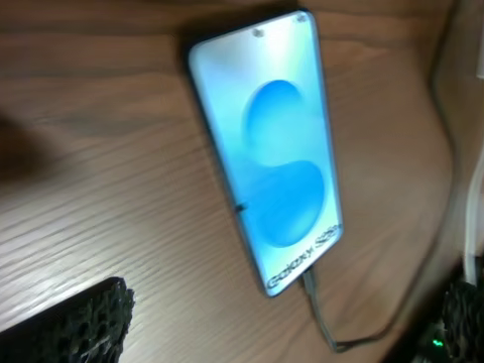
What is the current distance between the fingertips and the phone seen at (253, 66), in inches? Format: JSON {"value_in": 4.1}
